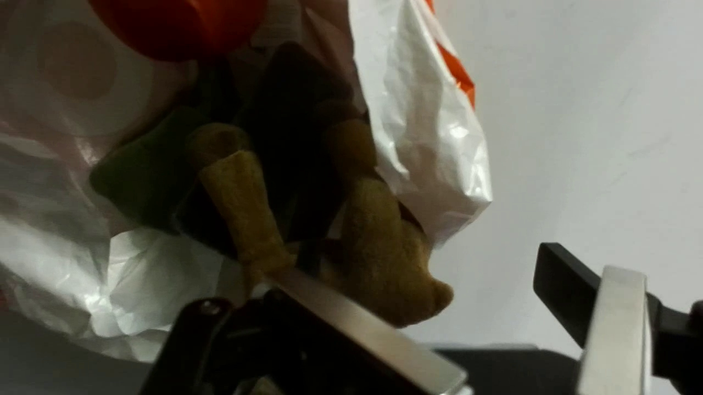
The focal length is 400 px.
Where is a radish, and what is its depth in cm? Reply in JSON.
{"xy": [186, 27], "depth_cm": 18.1}
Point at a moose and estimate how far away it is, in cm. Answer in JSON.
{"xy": [378, 246], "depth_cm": 16.9}
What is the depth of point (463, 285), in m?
0.325
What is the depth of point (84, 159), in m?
0.265
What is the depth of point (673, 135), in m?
0.296
